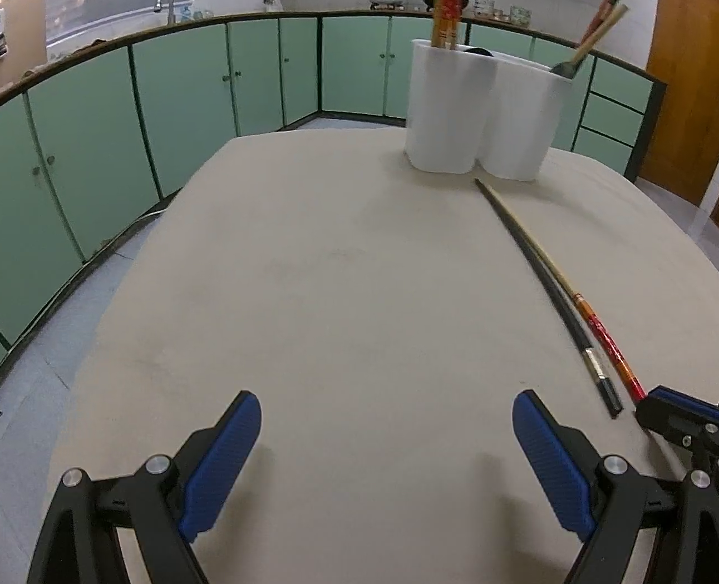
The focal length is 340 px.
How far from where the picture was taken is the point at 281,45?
1.492 metres

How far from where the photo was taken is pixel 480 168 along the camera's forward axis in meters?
0.318

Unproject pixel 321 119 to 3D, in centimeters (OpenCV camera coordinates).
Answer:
(-27.3, -117.5, 211.9)

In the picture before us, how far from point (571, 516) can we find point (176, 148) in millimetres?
1533

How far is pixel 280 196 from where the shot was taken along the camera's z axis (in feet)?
0.888

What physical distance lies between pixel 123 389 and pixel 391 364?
0.140 m

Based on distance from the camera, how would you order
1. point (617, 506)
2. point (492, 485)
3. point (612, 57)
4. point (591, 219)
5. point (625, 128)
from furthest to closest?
point (625, 128)
point (612, 57)
point (591, 219)
point (492, 485)
point (617, 506)

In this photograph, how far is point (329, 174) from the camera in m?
0.298

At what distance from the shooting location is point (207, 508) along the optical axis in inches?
2.68

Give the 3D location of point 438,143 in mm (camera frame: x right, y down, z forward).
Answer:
(69, -135, 283)

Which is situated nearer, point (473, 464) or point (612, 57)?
point (473, 464)

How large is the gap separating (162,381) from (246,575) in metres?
0.100

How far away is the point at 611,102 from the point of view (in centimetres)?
129.7

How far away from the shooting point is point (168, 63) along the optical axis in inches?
37.19

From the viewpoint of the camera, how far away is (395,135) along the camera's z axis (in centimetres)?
38.0

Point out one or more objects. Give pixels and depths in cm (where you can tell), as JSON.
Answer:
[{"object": "red-patterned chopstick", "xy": [605, 346], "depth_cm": 15.8}, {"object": "white utensil holder", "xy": [477, 113], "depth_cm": 25.7}, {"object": "wooden-handled utensil", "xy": [600, 30]}, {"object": "black chopstick", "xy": [547, 282], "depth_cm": 19.2}]

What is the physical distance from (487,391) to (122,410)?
0.179 meters

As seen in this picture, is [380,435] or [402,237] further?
[402,237]
